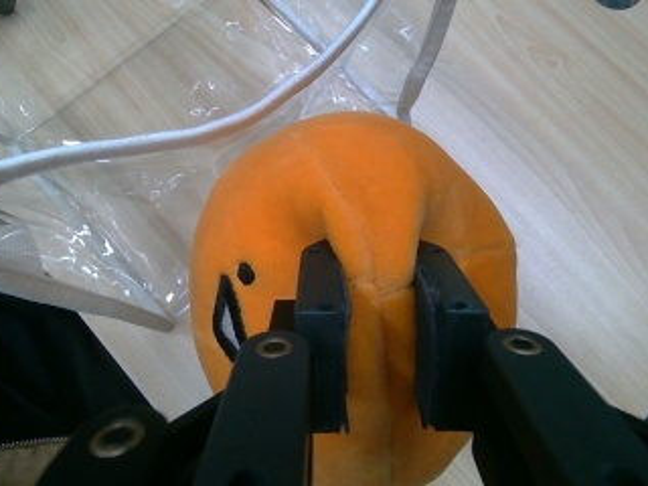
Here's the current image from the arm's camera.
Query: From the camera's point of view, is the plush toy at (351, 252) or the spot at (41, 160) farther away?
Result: spot at (41, 160)
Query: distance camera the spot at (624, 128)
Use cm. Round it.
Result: 35
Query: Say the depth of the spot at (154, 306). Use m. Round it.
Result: 0.33
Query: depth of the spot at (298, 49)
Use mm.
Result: 369
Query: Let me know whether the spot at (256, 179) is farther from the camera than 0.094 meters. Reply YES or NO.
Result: YES.
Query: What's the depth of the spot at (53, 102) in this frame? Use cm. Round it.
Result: 36
